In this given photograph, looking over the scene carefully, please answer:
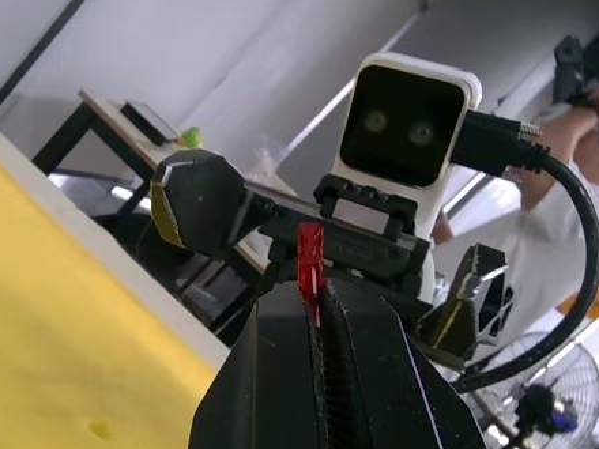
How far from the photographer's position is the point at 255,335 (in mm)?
73

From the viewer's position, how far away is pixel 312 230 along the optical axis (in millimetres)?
102

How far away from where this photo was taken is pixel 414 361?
7.1 centimetres

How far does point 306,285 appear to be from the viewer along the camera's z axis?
0.293ft

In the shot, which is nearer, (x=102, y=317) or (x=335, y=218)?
(x=335, y=218)

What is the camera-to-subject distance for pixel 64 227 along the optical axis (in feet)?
1.907

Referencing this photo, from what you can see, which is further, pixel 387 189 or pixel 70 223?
pixel 70 223

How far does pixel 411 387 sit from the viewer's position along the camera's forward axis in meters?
0.065

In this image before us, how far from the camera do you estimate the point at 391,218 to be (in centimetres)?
19.7

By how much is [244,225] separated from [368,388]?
14.3cm

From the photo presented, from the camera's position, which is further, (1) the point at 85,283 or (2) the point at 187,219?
(1) the point at 85,283

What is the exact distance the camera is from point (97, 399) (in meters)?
0.374

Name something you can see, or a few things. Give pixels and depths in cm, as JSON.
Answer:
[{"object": "tiny red blade fuse", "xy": [309, 265], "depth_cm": 9.3}]

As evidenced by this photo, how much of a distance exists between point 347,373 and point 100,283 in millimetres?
522

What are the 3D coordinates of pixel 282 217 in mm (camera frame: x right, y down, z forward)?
(-7, -3, 202)

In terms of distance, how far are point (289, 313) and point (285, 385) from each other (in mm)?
15

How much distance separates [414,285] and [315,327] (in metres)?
0.127

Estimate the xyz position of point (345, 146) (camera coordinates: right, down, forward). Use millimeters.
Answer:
(17, -32, 215)
